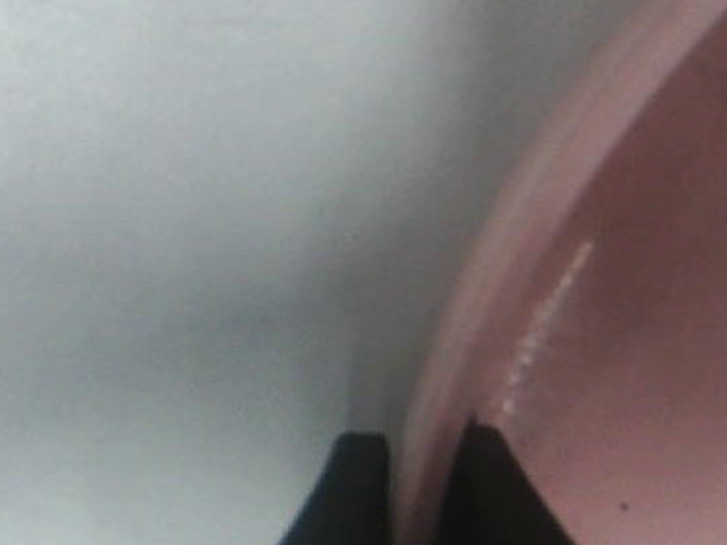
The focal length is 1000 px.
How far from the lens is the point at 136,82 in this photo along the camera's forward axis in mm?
103

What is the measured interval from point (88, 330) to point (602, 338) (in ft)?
0.190

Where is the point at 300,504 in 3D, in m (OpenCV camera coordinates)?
(-0.008, 0.029, 0.125)

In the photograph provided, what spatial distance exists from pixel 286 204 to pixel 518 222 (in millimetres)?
25

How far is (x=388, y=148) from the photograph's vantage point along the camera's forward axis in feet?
0.355

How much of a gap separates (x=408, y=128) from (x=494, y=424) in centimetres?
3.5

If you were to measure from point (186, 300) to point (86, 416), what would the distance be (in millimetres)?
18

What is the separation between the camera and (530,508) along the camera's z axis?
97 mm

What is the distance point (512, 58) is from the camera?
106 mm

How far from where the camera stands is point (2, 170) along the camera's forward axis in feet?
0.346

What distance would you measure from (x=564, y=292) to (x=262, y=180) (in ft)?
0.117

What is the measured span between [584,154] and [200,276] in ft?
0.144

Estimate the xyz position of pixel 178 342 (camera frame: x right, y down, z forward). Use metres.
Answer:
(-0.021, 0.008, 0.114)

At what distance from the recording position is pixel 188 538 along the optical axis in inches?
4.90

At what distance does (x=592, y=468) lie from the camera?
120mm

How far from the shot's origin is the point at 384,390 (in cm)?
12.0

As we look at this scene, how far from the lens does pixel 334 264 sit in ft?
0.370

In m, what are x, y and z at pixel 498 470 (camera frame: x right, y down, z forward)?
(0.014, 0.021, 0.104)
